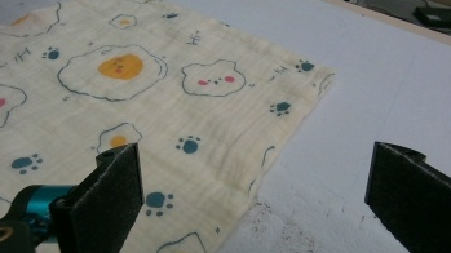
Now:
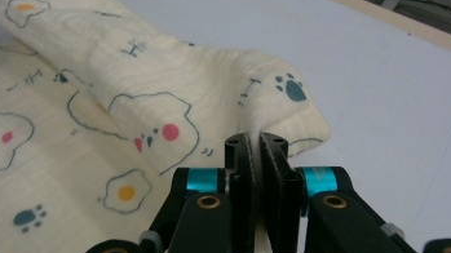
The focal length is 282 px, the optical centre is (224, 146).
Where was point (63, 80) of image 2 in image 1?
[52, 57]
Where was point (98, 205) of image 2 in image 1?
[92, 152]
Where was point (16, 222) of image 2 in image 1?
[13, 167]
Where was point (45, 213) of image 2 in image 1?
[42, 160]
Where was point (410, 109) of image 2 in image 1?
[366, 69]
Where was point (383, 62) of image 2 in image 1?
[341, 36]
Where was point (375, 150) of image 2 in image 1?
[338, 100]
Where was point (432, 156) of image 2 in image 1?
[386, 103]
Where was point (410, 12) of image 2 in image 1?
hidden
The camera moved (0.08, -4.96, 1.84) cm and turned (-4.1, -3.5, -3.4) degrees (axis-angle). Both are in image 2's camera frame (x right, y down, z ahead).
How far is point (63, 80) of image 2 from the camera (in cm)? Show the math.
Match in image 1: (52, 57)
Lens distortion: small
Without the rotation = (52, 57) rotated by (4.1, 3.5, 3.4) degrees = (77, 28)
Parallax in y = 28 − 80 = -52 px
Pixels from centre = 28 − 146 = -118 px
Depth = (focal length × move down − pixels from centre × move ahead) / parallax = (282 × (-4.96) − (-118) × 1.84) / (-52) = (-1398.72 − (-217.12)) / (-52) = -1181.6 / (-52) = 22.7 cm
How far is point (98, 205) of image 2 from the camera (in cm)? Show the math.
Match in image 1: (92, 152)
Lens distortion: small
Without the rotation = (92, 152) rotated by (4.1, 3.5, 3.4) degrees = (113, 125)
Parallax in y = 125 − 205 = -80 px
Pixels from centre = 125 − 146 = -21 px
Depth = (focal length × move down − pixels from centre × move ahead) / parallax = (282 × (-4.96) − (-21) × 1.84) / (-80) = (-1398.72 − (-38.64)) / (-80) = -1360.08 / (-80) = 17.0 cm
